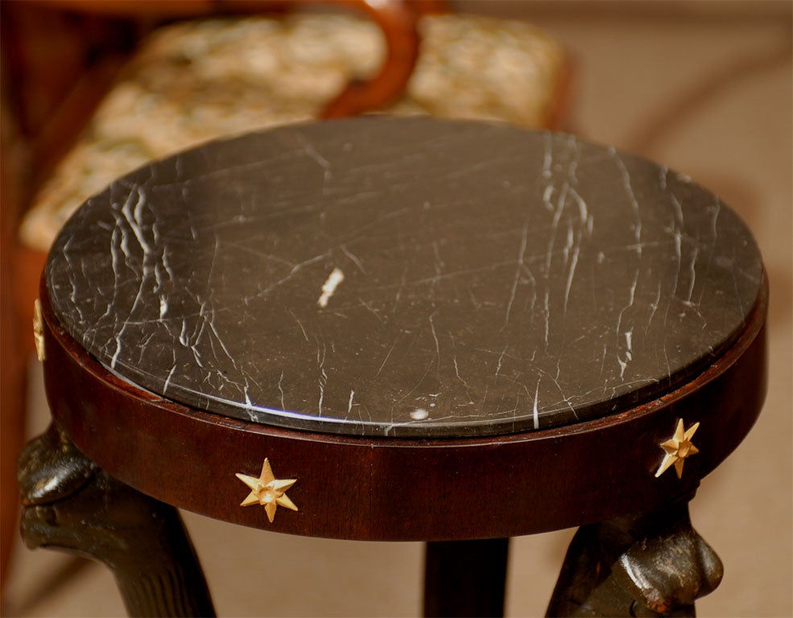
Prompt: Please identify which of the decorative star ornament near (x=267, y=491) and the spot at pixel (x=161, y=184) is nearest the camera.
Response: decorative star ornament near (x=267, y=491)

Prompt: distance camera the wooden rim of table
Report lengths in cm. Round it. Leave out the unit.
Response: 89

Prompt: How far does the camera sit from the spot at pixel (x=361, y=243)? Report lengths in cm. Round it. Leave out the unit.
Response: 107

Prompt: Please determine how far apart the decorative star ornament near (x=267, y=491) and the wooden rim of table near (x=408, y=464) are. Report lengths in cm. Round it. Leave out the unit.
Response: 8

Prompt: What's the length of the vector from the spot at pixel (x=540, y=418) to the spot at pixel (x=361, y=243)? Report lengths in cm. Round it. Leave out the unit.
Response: 23

